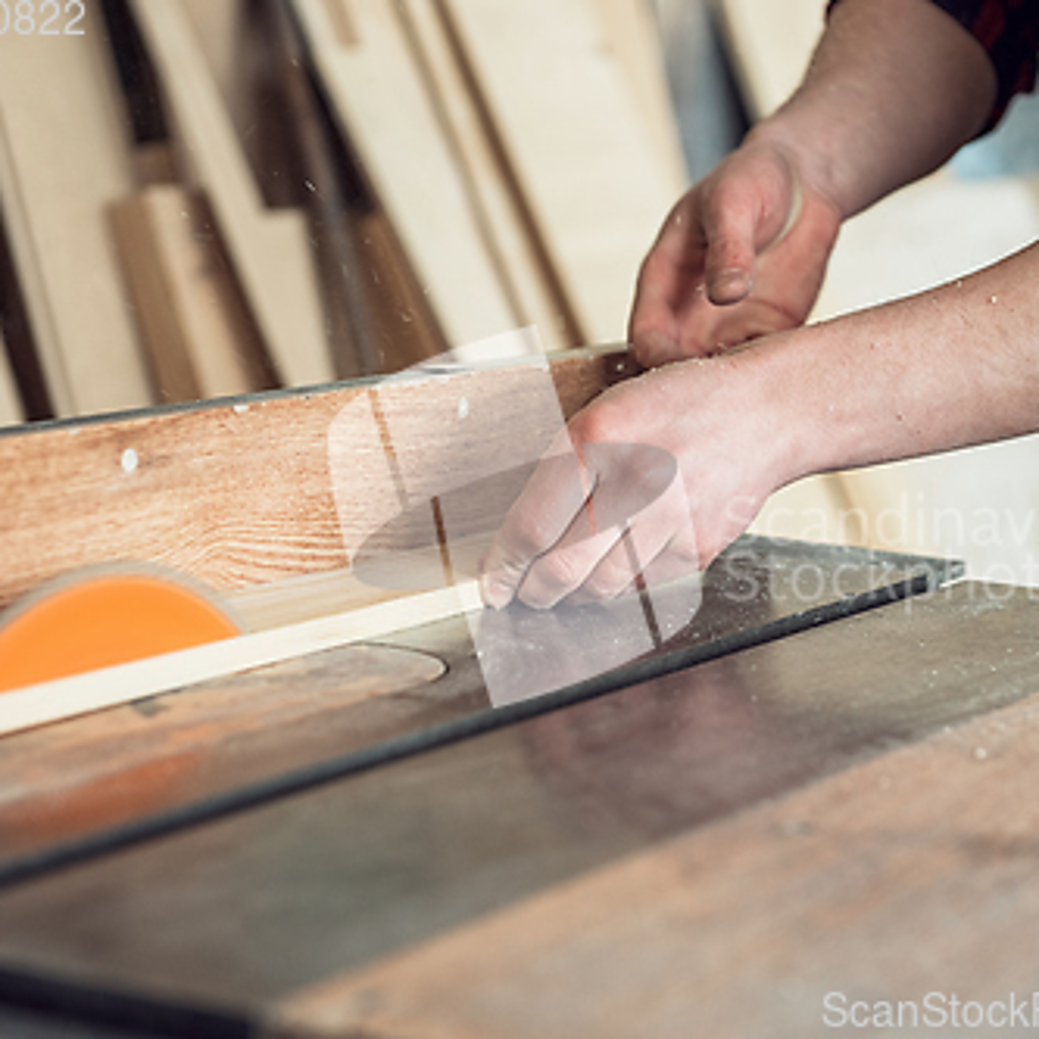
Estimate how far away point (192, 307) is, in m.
2.434
